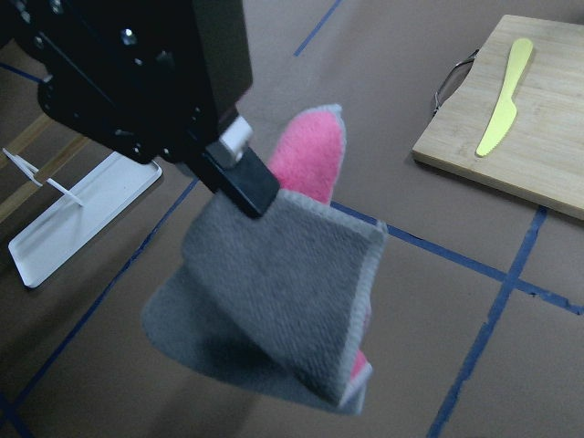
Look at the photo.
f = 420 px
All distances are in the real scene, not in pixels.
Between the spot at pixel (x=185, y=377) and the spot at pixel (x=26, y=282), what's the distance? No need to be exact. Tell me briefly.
30 cm or so.
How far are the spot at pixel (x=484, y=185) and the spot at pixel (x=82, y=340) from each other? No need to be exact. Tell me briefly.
Somewhere around 49 cm.
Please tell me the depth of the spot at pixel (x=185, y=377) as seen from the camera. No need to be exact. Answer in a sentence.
That's 44 cm.
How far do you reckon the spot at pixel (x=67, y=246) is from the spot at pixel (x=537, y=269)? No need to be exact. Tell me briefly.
Roughly 58 cm.
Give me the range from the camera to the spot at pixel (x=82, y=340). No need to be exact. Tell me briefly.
Estimated at 51 cm.
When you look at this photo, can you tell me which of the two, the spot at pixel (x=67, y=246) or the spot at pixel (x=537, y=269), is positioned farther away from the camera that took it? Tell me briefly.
the spot at pixel (x=67, y=246)
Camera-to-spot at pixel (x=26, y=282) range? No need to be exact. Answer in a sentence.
The depth is 58 cm.
